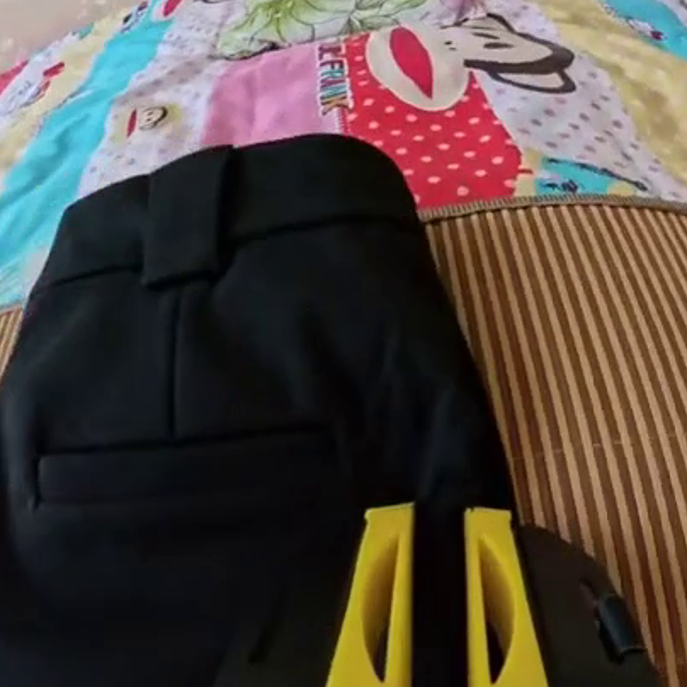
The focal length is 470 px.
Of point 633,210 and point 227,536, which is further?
point 633,210

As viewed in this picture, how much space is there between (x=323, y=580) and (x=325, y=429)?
61mm

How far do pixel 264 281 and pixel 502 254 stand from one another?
101 millimetres

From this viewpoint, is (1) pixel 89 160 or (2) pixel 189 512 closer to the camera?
(2) pixel 189 512

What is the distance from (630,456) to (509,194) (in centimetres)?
14.8

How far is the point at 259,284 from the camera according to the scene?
0.573 ft

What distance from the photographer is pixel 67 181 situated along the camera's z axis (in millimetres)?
352

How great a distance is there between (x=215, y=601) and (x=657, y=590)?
0.142 m

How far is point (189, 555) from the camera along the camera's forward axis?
0.432ft

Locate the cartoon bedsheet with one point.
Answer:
(466, 70)

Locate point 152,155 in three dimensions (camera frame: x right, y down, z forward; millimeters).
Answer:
(-136, -142, 336)

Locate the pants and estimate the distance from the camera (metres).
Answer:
[176, 495], 0.141 metres

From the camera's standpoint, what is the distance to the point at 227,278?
7.10 inches

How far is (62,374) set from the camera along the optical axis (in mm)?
170

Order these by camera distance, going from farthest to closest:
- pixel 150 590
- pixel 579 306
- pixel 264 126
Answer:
pixel 264 126 → pixel 579 306 → pixel 150 590

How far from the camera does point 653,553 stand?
0.400ft

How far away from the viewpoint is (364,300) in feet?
0.536

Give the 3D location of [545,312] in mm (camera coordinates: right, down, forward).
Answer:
(79, -16, 183)

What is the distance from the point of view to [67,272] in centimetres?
20.1
